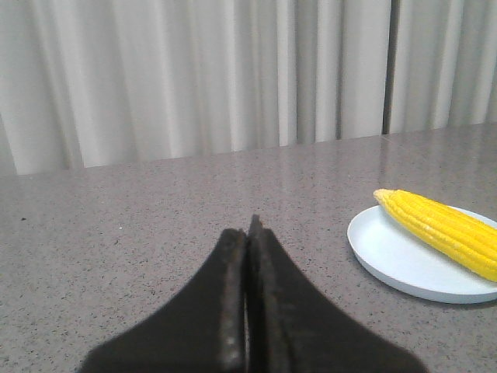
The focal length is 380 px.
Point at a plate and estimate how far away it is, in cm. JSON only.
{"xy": [392, 254], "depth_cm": 43.4}
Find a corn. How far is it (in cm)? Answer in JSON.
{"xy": [458, 235], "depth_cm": 40.1}
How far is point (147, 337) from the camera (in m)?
0.062
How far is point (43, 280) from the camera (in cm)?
43.6
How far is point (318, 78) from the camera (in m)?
0.819
